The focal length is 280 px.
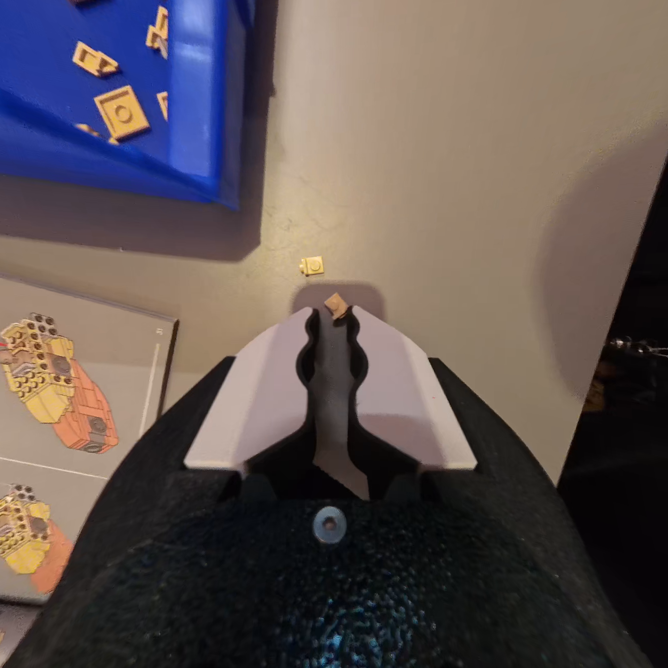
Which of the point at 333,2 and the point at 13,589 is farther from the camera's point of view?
the point at 13,589

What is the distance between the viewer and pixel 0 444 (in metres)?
0.14

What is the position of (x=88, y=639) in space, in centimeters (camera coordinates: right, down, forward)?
(-3.3, 4.1, 3.8)

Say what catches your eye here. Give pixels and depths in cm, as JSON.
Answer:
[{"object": "open instruction booklet", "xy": [72, 397], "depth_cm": 14.2}, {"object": "blue bin", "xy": [202, 108], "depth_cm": 8.2}]

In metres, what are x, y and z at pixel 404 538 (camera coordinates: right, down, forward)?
(0.012, 0.035, 0.047)

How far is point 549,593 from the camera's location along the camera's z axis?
0.04 meters

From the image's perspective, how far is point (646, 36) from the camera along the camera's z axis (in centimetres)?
13.2

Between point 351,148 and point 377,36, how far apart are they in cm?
4.7

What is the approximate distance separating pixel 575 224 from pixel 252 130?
0.17 meters

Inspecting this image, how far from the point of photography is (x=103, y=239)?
0.434 feet

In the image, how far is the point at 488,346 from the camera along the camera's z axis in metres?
0.16

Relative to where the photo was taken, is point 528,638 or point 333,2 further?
point 333,2

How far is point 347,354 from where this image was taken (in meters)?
0.15

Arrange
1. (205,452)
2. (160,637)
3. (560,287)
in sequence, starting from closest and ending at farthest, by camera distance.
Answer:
(160,637) → (205,452) → (560,287)

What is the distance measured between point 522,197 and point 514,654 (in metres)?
0.17

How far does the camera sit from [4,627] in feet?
0.48

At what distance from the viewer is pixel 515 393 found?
164 millimetres

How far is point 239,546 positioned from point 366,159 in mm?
151
